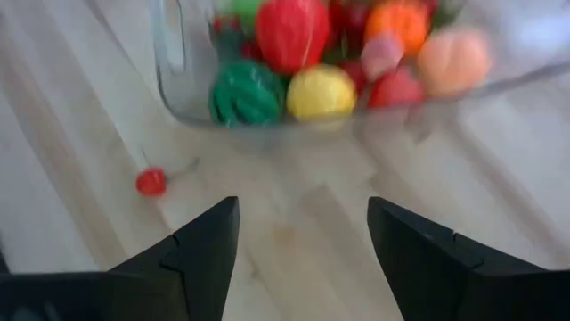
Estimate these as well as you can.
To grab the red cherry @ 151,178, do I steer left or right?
Aligning the TCP with the red cherry @ 151,178 requires a shift to the left.
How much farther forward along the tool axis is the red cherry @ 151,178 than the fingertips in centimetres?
The fingertips would draw level with the red cherry @ 151,178 after a forward move of 12.7 centimeters.
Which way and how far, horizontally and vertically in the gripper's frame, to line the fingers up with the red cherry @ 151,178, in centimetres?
In the gripper frame, pointing the fingers straight at the red cherry @ 151,178 calls for a shift of 12.3 centimeters to the left and 4.4 centimeters down.
